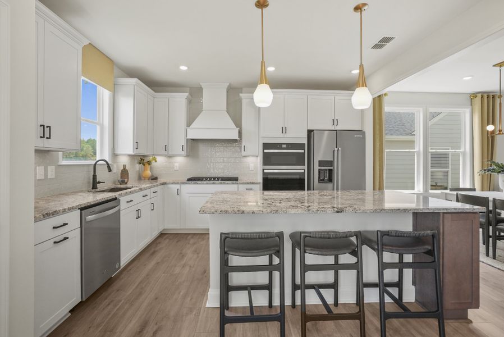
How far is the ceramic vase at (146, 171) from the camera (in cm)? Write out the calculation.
Edge pixels: (146, 163), (146, 179)
Actual size ≈ 28.0 cm
Apparent size = 179 - 163 = 16 px
Focal length ≈ 260 px
Depth = focal length * actual size / apparent size = 260 * 28.0 / 16 = 455.0 cm
